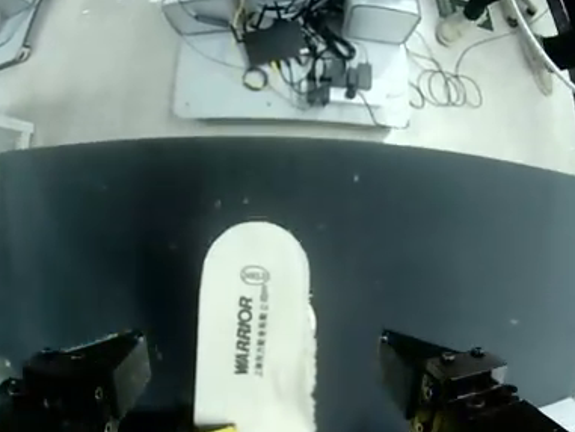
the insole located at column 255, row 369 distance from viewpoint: 183 mm
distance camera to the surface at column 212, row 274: 186 mm
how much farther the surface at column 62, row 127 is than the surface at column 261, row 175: 745 mm
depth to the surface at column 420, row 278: 346 mm
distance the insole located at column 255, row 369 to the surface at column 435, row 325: 263 mm
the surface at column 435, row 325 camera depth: 347 mm
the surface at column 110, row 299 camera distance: 356 mm
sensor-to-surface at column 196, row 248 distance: 350 mm
